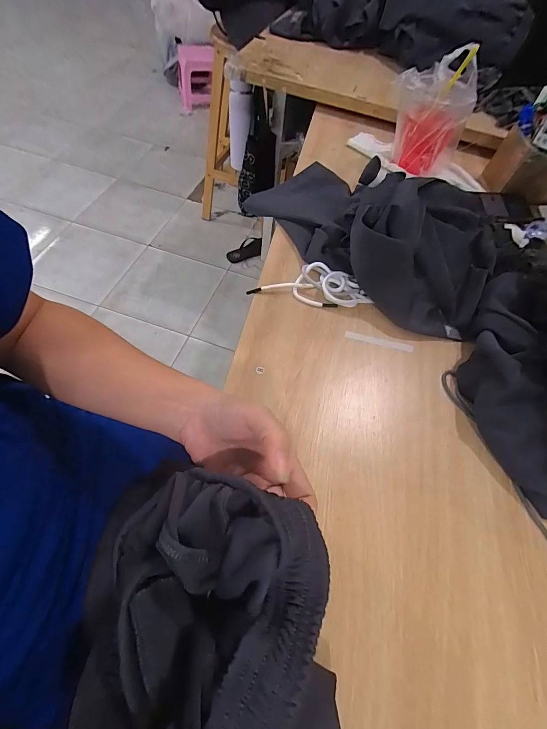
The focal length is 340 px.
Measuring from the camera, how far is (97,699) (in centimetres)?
22.3

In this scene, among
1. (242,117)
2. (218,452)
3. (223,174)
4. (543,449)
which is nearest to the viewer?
(218,452)

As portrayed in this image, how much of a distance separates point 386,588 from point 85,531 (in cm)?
30.4

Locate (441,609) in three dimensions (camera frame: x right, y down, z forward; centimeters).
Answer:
(16.0, 23.4, 32.1)

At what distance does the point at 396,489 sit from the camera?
37.4 cm

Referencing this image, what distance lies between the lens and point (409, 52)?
87.9 cm

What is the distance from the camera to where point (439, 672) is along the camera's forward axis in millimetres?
297

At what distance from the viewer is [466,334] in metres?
0.489

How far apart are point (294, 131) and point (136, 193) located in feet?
3.430

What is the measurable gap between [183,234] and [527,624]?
1732 mm

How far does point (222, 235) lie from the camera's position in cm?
170.6

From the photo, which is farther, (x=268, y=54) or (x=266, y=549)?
(x=268, y=54)

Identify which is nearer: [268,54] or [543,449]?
[543,449]

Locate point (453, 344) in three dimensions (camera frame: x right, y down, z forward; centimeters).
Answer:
(26.3, -2.9, 49.1)

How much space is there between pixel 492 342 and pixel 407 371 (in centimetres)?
10.6

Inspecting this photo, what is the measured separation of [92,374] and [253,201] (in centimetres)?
45.6

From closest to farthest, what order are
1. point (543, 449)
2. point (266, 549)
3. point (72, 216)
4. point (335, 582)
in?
point (266, 549), point (335, 582), point (543, 449), point (72, 216)

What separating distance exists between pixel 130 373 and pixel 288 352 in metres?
0.216

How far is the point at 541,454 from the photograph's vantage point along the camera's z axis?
0.369 meters

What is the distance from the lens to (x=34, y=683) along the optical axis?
0.290 metres

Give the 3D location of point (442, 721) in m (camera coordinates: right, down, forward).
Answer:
(0.141, 0.299, 0.280)

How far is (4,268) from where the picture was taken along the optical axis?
10.60 inches

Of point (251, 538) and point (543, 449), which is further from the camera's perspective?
point (543, 449)
